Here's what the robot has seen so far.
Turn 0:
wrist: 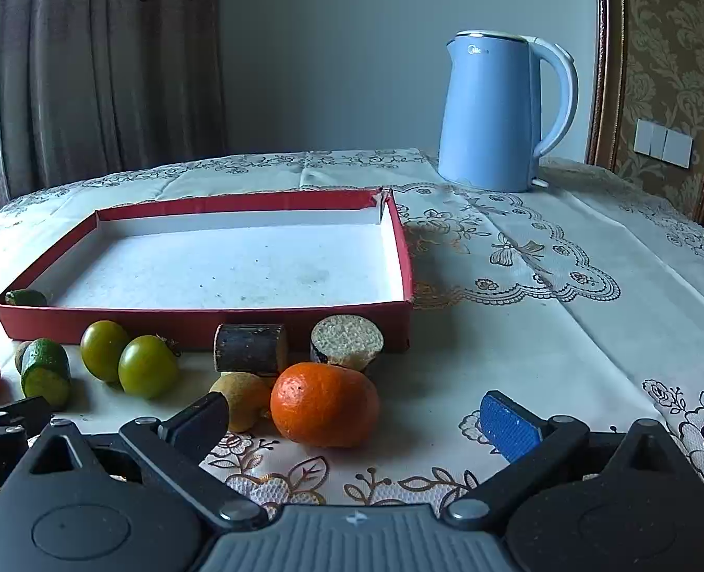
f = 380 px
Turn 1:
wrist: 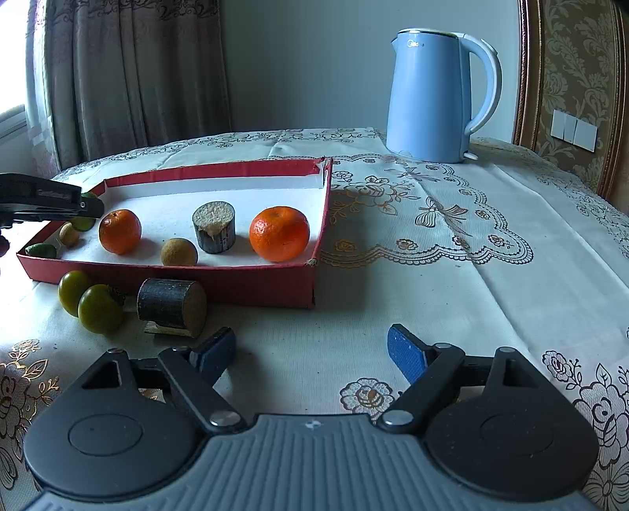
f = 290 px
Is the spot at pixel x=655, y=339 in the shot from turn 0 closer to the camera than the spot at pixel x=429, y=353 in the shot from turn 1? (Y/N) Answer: N.
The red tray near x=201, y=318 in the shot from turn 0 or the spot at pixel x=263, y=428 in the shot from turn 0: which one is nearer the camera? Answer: The spot at pixel x=263, y=428 in the shot from turn 0.
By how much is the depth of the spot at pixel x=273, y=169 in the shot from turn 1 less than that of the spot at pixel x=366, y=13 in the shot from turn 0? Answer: 68.4 cm.
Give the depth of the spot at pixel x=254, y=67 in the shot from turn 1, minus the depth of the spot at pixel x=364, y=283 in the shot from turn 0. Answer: 79.4 cm.
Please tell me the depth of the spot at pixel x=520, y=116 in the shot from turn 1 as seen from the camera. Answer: 64.7 cm.
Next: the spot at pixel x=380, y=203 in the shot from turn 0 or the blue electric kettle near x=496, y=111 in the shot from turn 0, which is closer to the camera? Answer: The spot at pixel x=380, y=203 in the shot from turn 0.
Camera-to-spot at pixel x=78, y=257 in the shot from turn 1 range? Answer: 23.6 cm.
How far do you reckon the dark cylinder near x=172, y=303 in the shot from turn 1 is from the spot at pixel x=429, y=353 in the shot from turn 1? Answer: 12.9 cm.
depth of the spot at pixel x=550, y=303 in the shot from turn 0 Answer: 26.5 cm.
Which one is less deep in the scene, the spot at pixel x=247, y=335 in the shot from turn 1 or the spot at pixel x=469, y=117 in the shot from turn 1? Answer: The spot at pixel x=247, y=335 in the shot from turn 1.
